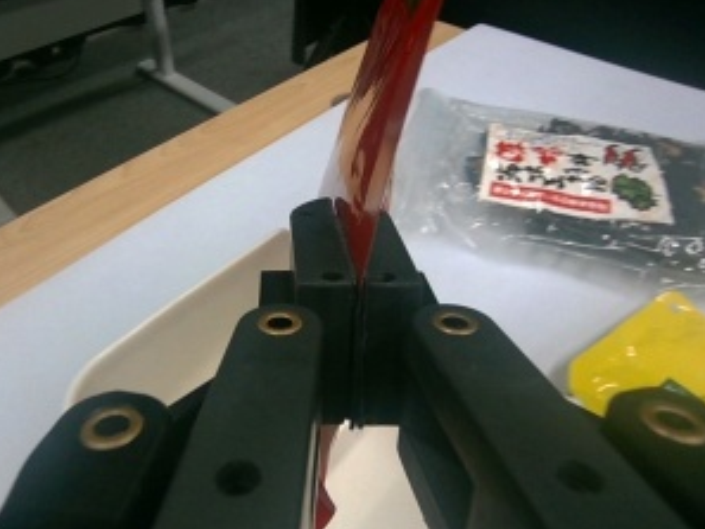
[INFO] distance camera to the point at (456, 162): 0.390 metres
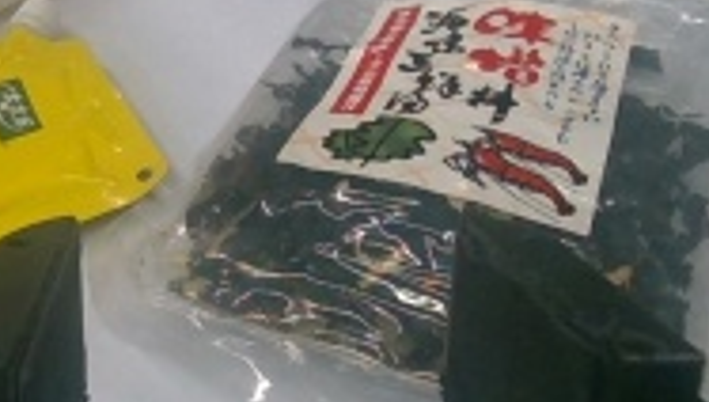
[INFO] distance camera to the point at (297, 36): 0.350 metres
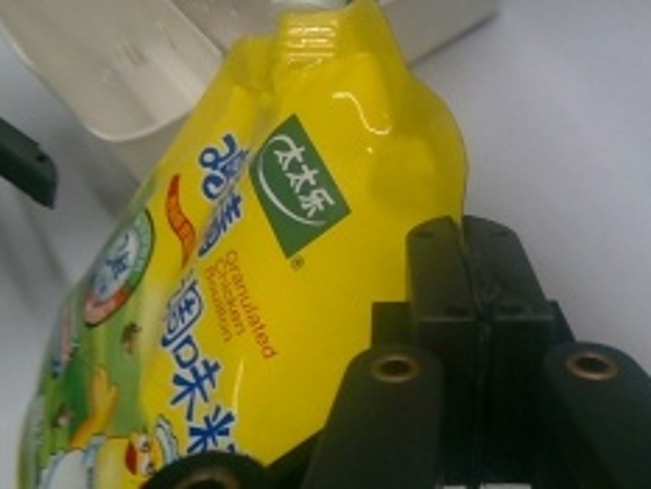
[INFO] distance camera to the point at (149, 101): 0.342 metres
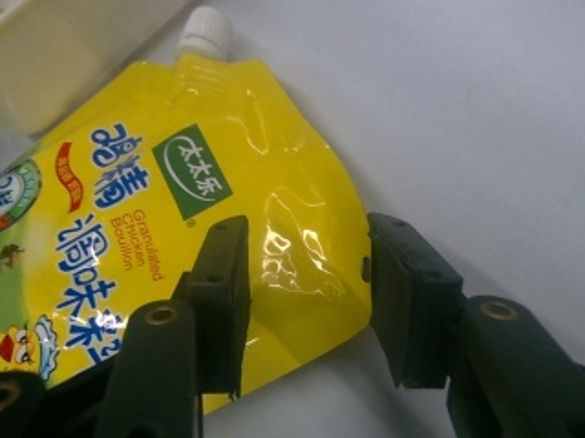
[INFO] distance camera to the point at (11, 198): 0.152 metres
